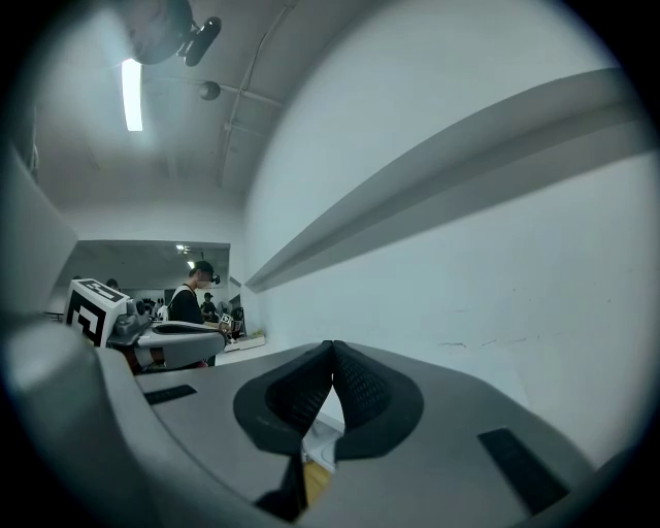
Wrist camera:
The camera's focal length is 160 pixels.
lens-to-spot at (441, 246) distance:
15.4 in.
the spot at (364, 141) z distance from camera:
15.9 in.
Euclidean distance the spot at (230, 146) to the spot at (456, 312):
103.5 in.
